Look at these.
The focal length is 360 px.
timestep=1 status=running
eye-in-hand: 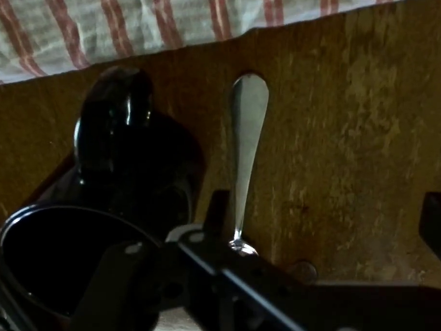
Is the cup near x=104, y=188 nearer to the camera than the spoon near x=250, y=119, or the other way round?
cup
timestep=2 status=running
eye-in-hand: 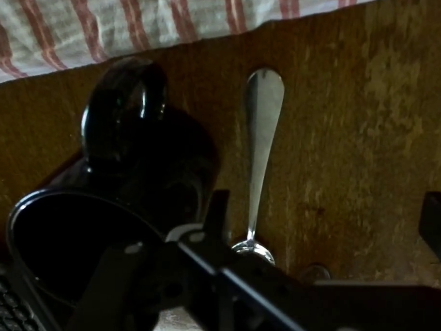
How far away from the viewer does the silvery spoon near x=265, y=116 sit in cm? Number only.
22.1
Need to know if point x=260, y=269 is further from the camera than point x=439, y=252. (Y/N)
N
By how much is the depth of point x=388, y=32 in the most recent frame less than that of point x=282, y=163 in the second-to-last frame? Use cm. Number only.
6.0
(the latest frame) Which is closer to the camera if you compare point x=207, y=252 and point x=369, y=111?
point x=207, y=252
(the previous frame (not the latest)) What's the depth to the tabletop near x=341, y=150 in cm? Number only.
23.2
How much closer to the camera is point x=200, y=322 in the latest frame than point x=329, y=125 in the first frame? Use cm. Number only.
11.2
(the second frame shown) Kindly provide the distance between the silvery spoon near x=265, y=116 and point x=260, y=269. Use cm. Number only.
14.4
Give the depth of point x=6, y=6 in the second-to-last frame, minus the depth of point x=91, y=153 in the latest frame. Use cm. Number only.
4.1
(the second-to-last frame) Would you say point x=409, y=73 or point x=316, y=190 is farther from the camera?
point x=316, y=190
